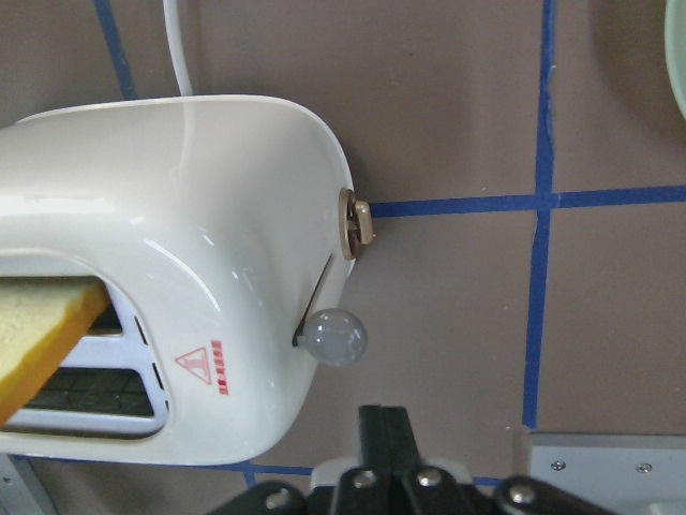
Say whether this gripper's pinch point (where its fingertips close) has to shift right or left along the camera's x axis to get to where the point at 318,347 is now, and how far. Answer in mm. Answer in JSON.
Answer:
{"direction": "left", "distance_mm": 22}

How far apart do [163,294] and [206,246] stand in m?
0.022

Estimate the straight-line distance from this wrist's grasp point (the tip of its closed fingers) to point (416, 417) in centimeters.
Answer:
24.4

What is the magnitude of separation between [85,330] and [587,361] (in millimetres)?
308

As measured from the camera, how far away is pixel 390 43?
0.266 meters

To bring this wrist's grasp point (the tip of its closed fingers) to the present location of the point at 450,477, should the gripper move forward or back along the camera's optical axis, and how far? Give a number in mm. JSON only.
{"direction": "back", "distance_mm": 46}

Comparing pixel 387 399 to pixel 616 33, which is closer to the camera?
pixel 616 33

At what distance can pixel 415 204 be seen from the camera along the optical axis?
30.7cm

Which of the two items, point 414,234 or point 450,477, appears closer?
point 450,477

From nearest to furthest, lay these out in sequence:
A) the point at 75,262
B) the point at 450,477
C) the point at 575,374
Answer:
the point at 450,477
the point at 75,262
the point at 575,374

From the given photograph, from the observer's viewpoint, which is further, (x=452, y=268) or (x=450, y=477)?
(x=452, y=268)

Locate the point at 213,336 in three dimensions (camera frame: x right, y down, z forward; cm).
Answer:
(-4.6, 2.8, 16.9)

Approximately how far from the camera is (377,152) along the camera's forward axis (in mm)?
295

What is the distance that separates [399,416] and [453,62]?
195 millimetres

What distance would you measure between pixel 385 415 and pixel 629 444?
0.992 ft

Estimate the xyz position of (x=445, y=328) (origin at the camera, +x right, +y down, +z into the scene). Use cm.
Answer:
(6.7, 5.2, 34.6)

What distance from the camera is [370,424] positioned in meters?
0.144

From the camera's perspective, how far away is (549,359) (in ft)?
1.130

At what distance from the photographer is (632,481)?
1.231 ft

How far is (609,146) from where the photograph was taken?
27.2 cm

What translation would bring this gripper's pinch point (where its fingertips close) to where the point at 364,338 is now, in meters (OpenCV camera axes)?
(-0.005, -0.029, 0.023)

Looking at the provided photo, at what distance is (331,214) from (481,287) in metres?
0.131

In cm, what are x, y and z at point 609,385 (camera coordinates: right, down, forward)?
(18.2, 9.2, 34.7)

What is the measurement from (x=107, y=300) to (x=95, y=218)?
1.85 inches

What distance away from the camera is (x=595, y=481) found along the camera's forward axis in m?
0.380

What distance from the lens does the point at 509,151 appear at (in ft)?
0.927

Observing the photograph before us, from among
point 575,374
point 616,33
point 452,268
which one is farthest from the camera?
point 575,374
